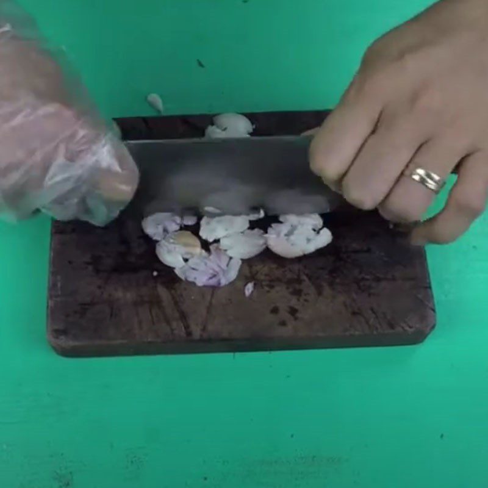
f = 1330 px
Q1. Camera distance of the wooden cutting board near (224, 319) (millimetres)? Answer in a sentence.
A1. Along the camera's viewing axis, the wooden cutting board near (224, 319) is 743 millimetres out.

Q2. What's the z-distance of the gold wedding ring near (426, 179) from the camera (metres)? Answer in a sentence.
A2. The z-distance from the camera to the gold wedding ring near (426, 179) is 0.653 metres.

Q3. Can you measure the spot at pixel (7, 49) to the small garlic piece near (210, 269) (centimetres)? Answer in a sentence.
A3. The spot at pixel (7, 49) and the small garlic piece near (210, 269) sit about 17.0 centimetres from each other.

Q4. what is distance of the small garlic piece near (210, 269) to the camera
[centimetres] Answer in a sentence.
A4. The camera is separated from the small garlic piece near (210, 269) by 75.6 centimetres.

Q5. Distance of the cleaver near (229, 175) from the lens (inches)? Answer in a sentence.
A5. In camera coordinates, the cleaver near (229, 175) has a depth of 29.1 inches.

